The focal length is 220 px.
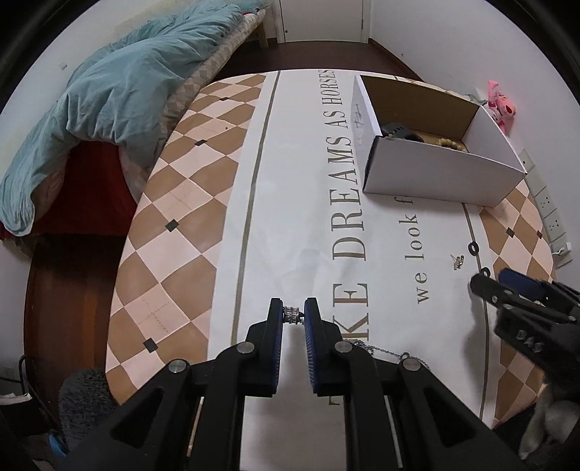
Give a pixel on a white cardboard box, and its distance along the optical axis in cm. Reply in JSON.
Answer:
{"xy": [435, 174], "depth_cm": 15.9}

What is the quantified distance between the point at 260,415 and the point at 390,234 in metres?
0.184

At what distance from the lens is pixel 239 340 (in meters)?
0.157

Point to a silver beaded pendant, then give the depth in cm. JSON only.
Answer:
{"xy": [291, 314], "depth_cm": 12.3}

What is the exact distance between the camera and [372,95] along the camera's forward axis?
20.3 cm

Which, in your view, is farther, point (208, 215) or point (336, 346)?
point (208, 215)

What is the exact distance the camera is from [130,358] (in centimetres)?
15.1

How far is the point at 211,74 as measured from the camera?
1.492 ft

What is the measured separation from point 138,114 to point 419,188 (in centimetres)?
39.6

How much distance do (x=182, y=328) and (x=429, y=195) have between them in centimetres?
26.0

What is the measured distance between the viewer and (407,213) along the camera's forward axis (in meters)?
0.189

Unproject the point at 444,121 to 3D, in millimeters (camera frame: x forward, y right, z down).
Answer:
(206, 201, -165)

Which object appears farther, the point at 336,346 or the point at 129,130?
the point at 129,130

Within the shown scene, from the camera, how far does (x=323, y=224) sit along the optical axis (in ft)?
0.627

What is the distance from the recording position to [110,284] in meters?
0.676

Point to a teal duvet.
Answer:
(108, 101)

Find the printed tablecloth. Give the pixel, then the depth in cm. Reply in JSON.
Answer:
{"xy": [297, 217], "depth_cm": 19.5}

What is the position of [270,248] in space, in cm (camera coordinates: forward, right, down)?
(18.6, -1.7, 0.1)

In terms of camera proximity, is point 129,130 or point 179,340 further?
point 129,130

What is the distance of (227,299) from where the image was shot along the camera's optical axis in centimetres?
17.1

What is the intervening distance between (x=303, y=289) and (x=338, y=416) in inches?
4.15

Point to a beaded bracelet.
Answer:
(450, 143)
